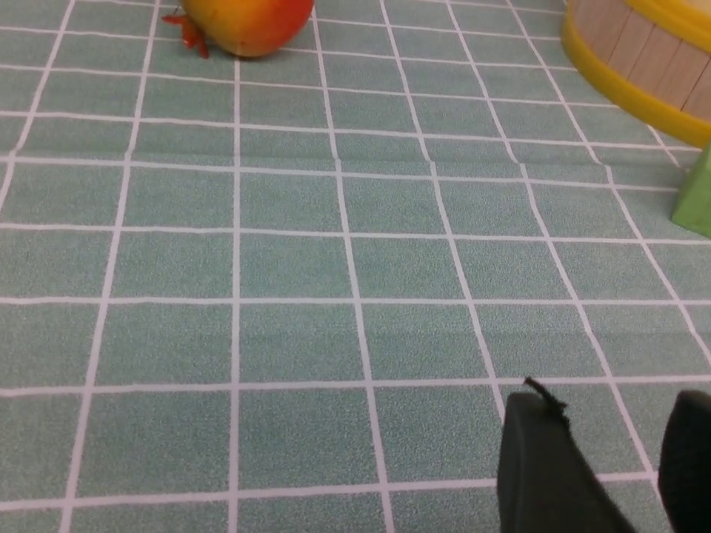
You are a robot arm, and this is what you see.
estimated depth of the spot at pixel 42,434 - 8.2in
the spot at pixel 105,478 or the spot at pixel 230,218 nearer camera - the spot at pixel 105,478
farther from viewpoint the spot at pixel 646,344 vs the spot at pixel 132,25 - the spot at pixel 132,25
